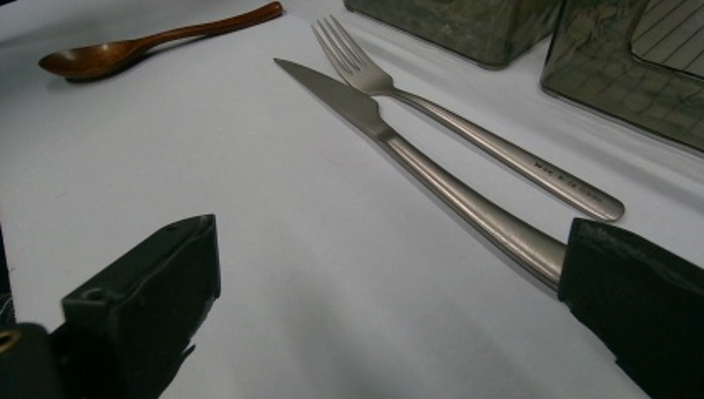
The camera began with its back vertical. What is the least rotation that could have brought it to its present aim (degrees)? 51°.
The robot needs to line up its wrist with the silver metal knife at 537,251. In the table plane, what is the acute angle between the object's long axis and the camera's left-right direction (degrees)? 54°.
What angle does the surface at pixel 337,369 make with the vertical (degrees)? 90°.
